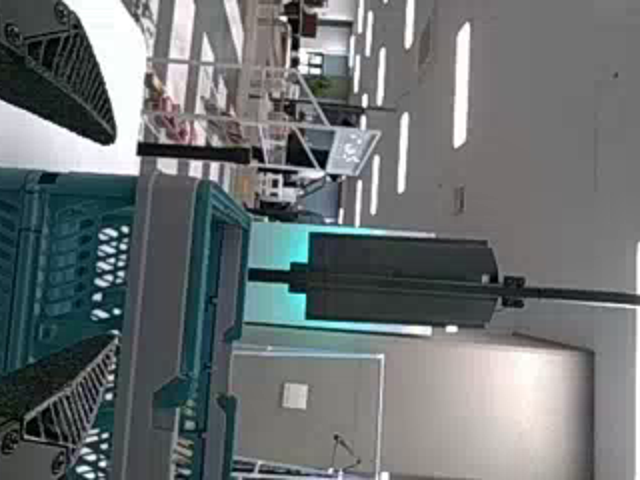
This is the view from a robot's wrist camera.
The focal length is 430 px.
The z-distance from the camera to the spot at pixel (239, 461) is 213 centimeters.
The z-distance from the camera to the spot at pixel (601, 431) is 229 centimeters.
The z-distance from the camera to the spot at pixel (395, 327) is 240 centimeters.
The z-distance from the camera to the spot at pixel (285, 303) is 237 centimeters.
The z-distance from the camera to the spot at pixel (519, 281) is 163 centimeters.
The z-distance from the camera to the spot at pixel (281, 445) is 226 centimeters.
